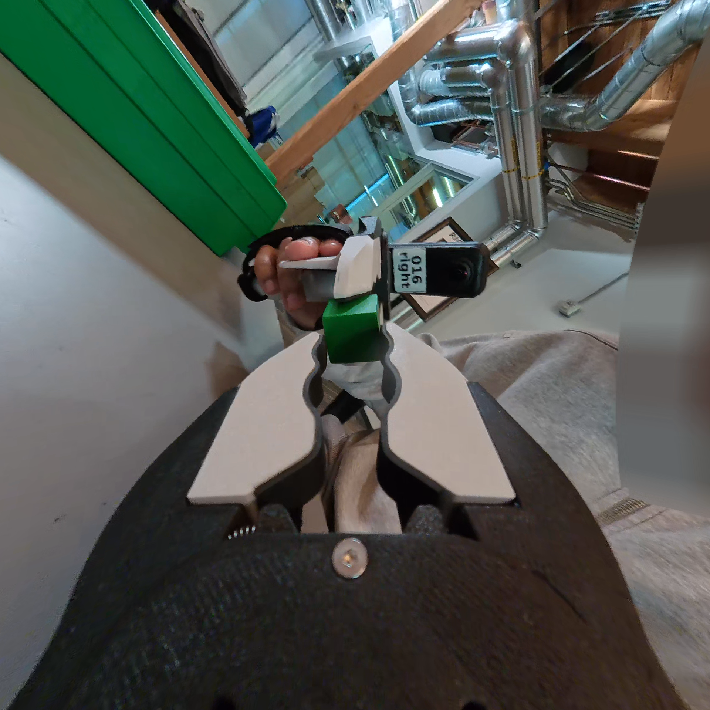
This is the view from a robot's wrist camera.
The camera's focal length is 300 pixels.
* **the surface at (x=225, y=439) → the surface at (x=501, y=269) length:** 3.57 metres
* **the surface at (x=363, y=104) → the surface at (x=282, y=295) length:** 2.98 metres
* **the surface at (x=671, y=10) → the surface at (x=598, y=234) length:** 1.65 metres
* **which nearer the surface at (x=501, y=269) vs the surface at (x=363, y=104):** the surface at (x=363, y=104)
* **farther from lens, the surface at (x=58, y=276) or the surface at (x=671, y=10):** the surface at (x=671, y=10)
